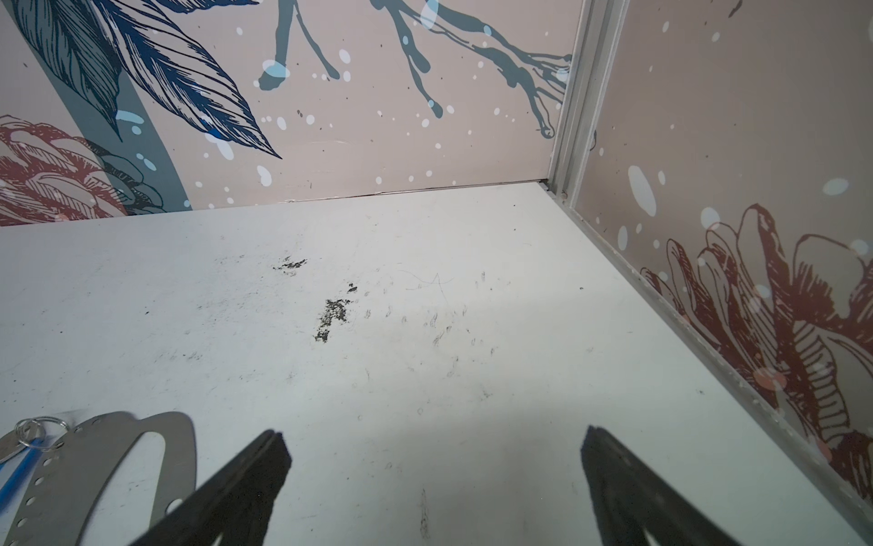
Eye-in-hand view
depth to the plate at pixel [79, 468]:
18.3 centimetres
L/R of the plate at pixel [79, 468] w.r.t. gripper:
left
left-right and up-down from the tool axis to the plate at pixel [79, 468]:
left 21.3 centimetres, down 9.3 centimetres
